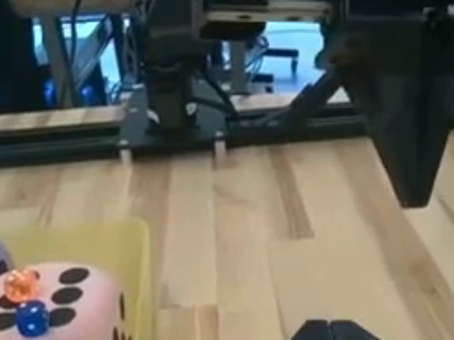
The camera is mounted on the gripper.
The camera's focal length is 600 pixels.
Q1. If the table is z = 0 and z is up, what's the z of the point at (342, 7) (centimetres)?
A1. 23.4

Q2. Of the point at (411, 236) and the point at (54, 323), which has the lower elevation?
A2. point at (411, 236)

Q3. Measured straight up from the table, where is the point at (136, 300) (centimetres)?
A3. 5.0

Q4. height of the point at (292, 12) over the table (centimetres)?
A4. 23.0

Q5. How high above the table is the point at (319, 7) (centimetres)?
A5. 23.2

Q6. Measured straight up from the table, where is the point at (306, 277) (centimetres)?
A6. 0.0

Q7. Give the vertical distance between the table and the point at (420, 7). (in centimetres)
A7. 23.1

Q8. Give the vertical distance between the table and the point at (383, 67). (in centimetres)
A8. 21.2

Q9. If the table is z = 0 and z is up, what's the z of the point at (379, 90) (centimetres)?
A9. 20.3

